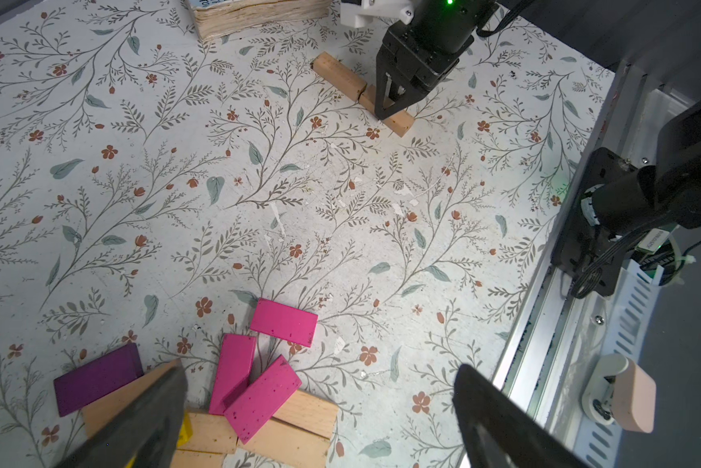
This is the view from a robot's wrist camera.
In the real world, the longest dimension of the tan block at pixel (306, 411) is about 5 cm.
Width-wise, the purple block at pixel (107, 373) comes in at 3 cm.
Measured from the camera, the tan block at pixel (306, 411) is 23 cm away.
